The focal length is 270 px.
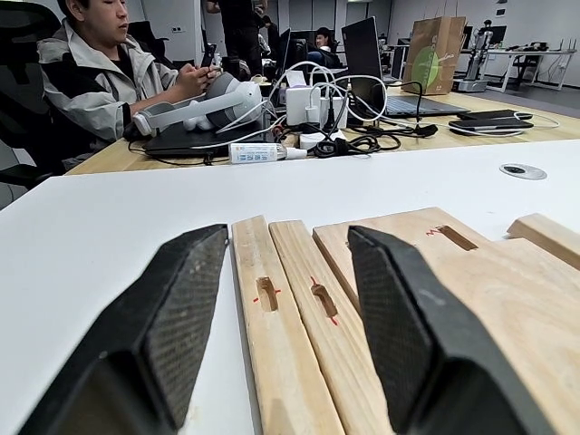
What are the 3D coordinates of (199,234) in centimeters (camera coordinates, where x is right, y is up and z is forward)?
(-2.8, -0.3, 8.5)

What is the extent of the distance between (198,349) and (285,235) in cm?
18.3

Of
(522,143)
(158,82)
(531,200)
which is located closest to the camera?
(531,200)

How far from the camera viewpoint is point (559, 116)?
0.724m

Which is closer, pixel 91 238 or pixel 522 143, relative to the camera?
pixel 91 238

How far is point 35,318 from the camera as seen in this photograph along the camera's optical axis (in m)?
0.208

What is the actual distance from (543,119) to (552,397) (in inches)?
33.89

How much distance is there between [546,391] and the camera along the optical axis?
0.425ft

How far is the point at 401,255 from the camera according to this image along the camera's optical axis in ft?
0.234

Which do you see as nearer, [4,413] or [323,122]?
[4,413]

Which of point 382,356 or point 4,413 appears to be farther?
point 4,413

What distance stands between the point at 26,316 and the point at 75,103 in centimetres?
80.9

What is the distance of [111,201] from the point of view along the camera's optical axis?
1.215ft

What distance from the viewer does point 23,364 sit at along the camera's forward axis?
0.577ft

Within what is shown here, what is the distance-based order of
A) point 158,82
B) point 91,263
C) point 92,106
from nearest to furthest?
point 91,263, point 92,106, point 158,82

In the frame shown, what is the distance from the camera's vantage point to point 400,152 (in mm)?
504

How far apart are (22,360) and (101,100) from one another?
86.8 cm

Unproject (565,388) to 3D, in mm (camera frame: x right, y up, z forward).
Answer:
(133, -79, 130)

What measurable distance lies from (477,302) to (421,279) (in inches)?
5.92

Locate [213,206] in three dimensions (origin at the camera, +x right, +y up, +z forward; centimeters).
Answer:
(-9.8, 2.5, 35.4)

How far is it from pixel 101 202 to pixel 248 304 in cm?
30.4

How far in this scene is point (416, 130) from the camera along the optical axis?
617 millimetres

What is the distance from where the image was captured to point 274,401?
0.440ft
